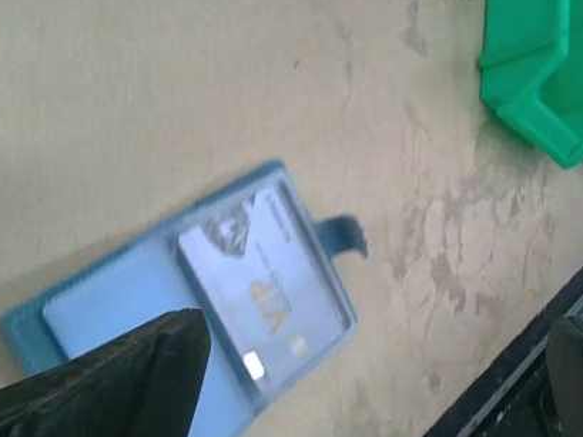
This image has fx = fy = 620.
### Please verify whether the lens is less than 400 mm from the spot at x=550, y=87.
No.

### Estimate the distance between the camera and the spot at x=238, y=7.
336 mm.

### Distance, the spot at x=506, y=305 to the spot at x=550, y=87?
224 mm.

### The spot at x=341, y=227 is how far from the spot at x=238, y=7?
128 mm.

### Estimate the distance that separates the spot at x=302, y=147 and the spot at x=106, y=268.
137 mm.

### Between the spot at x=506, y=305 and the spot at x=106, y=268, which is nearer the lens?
The spot at x=106, y=268.

